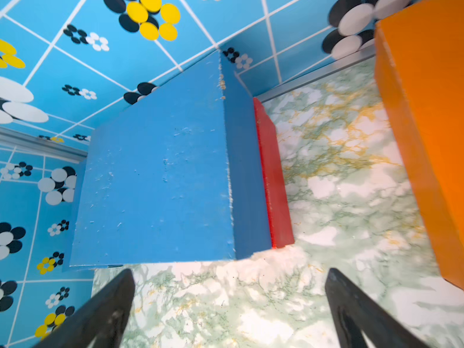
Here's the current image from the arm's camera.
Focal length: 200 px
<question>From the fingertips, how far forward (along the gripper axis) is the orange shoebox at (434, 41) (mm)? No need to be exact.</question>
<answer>222 mm.</answer>
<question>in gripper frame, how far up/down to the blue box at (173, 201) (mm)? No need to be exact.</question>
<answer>Down by 55 mm.</answer>
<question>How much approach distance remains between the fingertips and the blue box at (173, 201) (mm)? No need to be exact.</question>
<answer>136 mm.</answer>
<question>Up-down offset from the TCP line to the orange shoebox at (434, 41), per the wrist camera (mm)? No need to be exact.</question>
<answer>Up by 109 mm.</answer>
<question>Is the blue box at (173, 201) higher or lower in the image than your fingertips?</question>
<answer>Higher.</answer>
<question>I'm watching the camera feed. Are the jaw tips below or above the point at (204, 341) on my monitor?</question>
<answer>Above.</answer>
